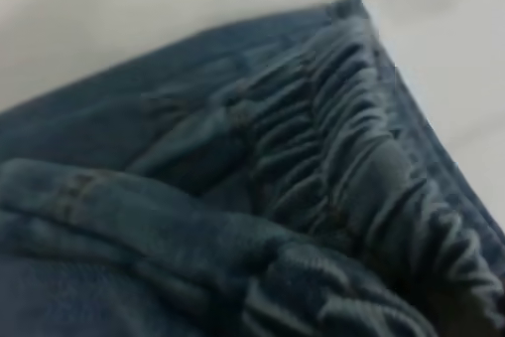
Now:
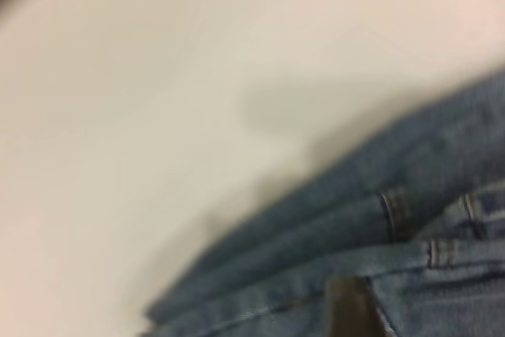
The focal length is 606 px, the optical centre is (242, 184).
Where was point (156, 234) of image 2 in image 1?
out of view
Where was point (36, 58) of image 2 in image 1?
out of view
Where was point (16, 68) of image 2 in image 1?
out of view
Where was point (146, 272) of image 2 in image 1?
out of view
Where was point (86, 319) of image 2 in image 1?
out of view
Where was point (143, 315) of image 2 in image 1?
out of view
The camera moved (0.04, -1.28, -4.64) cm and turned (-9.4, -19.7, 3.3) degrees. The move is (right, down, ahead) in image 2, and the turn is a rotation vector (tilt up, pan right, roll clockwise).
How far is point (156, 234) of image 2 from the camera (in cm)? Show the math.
In image 1: out of view, so can't triangulate
Estimated depth ≈ 34.6 cm
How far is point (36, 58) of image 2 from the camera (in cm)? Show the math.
In image 1: out of view, so can't triangulate
Estimated depth ≈ 34.7 cm
